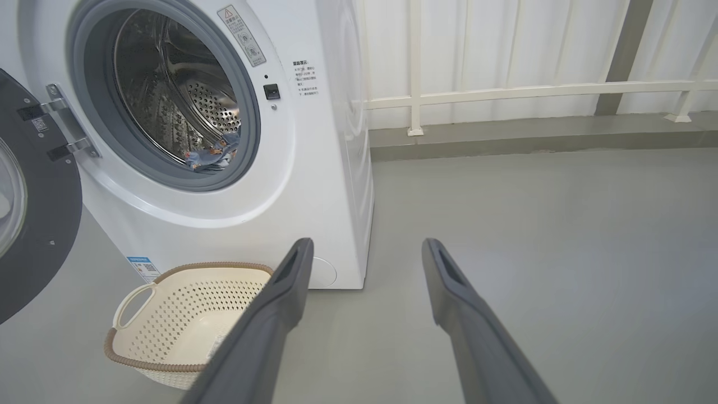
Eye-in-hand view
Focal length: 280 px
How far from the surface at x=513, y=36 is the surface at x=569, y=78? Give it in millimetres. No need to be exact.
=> 287 mm.
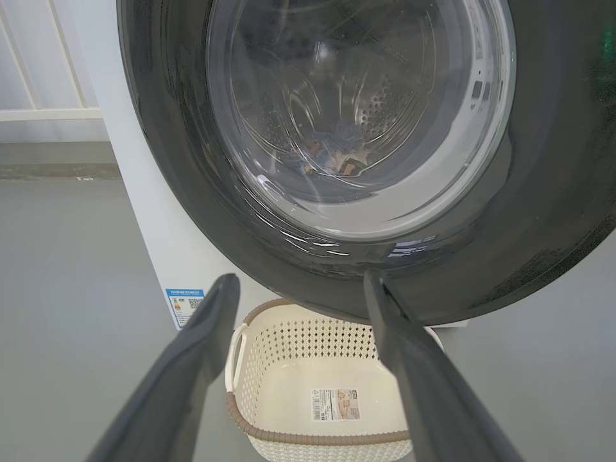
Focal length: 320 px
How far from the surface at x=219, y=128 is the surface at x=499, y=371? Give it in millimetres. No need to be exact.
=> 618 mm.
